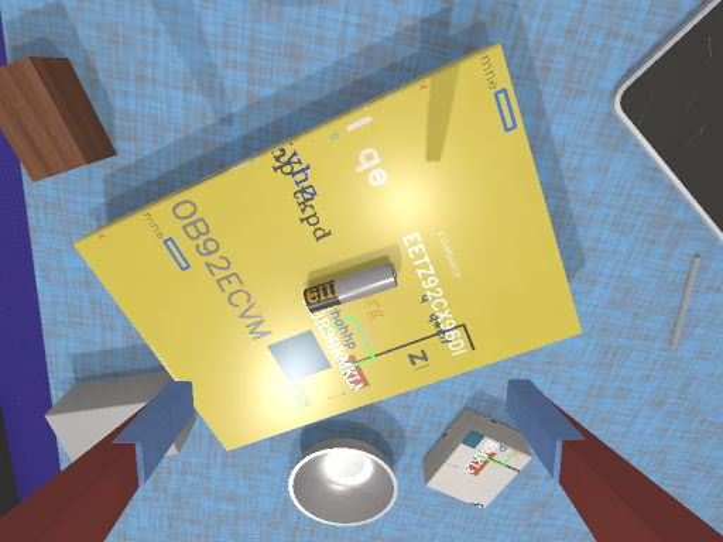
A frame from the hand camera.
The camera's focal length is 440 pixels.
**Measure the box at (475, 459) to the book at (333, 218), straight line.**
Somewhere around 0.207 m.

**Depth order question: does the book at (333, 218) come after the box at (475, 459) going away from the camera? (yes/no)**
no

**What is the true 3D distance from the battery at (350, 287) to the bowl at (343, 483)?**
0.204 m or so.

**Who is nearer to the camera, the bowl at (343, 483) or the block at (50, 117)?**
Closer: the block

**distance from the point at (381, 469) to the block at (50, 117)?**
That's roughly 0.312 m.

**So how far away from us is the battery at (350, 287) in this picture?**
I'd estimate 0.237 m.

**How far are the point at (496, 195) and the point at (470, 146) from each other?**
Around 0.029 m.

**depth check: the point at (509, 107) beyond the point at (150, 301)? (yes/no)**
no

